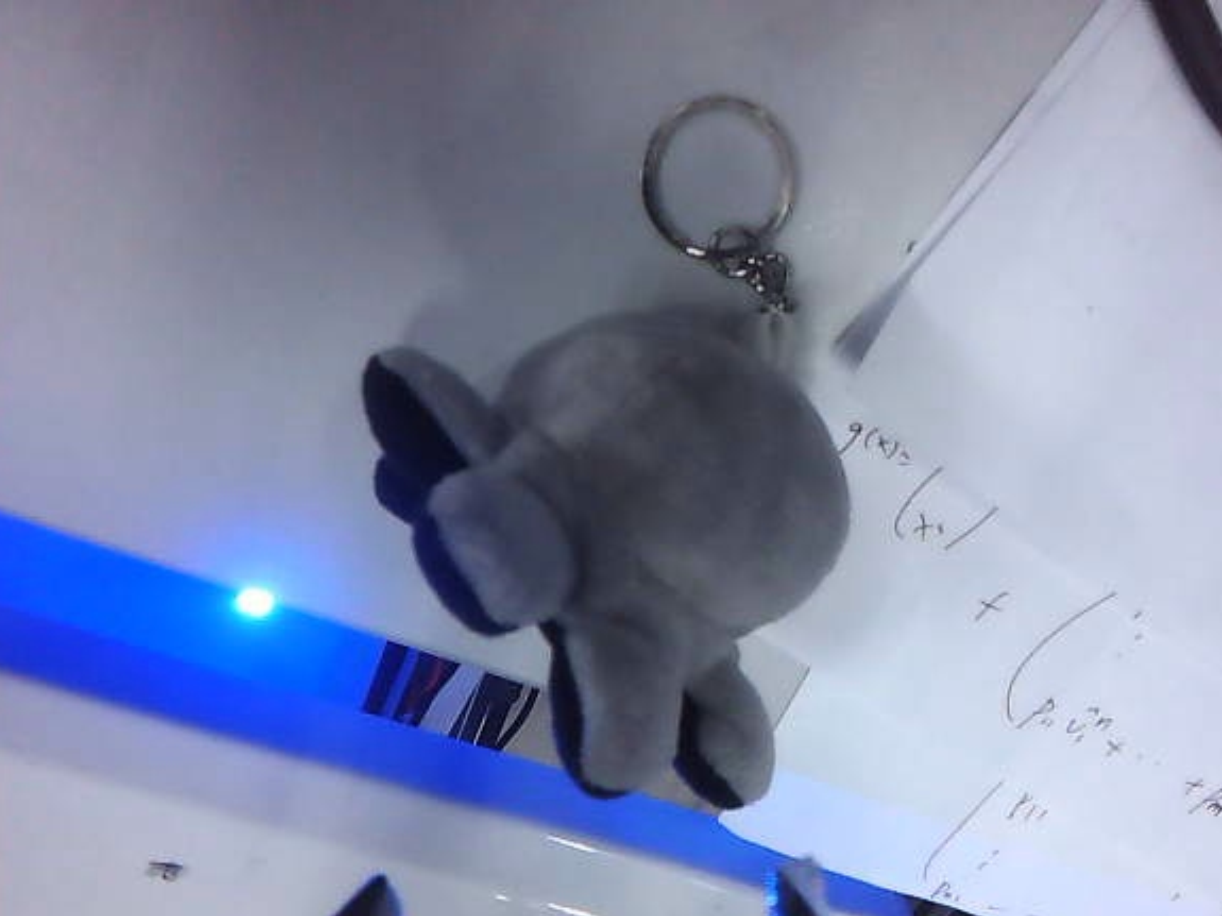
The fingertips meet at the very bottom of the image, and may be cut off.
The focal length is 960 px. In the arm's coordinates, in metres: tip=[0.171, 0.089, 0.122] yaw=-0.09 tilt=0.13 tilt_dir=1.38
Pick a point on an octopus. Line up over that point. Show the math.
Octopus: at (649, 513)
Spot straight below the gripper: (597, 743)
Offset right in the image ≈ 0.005 m
Offset up in the image ≈ 0.021 m
Image right, in the arm's axes = (cos(yaw), sin(yaw)) = (cos(-0.09), sin(-0.09)) = (0.996, -0.090)
Image up, in the arm's axes = (-sin(yaw), cos(yaw)) = (0.090, 0.996)
Move = offset right × image right + offset up × image up = 0.005 × (0.996, -0.090) + 0.021 × (0.090, 0.996) = (0.007, 0.020) m
New position = tip + move = (0.171, 0.089) + (0.007, 0.020) = (0.178, 0.109) m
Distance to move = √(0.007² + 0.020²) = 0.021 m
Lined up before moving (within 0.02 m)? 0.021 ≥ 0.02, so no
